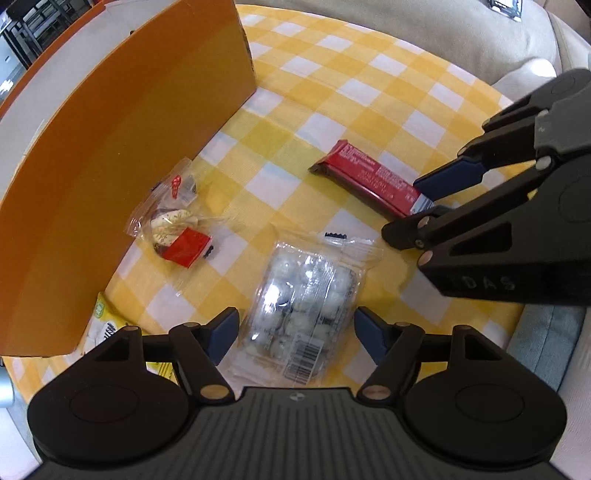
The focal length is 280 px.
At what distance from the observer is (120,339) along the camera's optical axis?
0.254ft

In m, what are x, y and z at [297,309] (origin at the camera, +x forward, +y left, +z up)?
(0.154, 0.000, -0.035)

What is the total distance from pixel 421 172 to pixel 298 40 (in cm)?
19.5

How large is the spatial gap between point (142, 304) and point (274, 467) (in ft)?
0.571

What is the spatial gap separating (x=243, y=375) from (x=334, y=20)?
36.3cm

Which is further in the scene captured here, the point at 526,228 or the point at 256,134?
the point at 256,134

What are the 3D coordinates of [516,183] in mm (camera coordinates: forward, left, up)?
(68, -73, 21)

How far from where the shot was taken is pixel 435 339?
0.293 ft

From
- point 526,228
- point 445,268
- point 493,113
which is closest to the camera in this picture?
point 526,228

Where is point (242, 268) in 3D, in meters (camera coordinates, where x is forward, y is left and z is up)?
(0.175, 0.035, -0.014)

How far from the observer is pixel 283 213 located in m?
0.181

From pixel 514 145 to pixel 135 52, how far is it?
0.660 ft

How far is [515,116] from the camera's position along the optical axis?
0.096m

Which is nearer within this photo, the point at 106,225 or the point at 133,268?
the point at 106,225

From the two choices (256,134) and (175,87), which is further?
(256,134)

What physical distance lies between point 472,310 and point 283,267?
127mm

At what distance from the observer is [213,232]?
0.183m

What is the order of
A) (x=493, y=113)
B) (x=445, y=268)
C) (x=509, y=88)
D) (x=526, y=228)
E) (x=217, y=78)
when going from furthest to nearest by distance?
(x=509, y=88)
(x=493, y=113)
(x=217, y=78)
(x=445, y=268)
(x=526, y=228)

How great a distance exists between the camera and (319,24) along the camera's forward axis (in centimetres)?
23.9

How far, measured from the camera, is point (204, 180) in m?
0.195

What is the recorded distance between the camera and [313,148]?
0.630ft

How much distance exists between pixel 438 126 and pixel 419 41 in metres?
0.263

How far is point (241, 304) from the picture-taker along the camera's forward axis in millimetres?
169
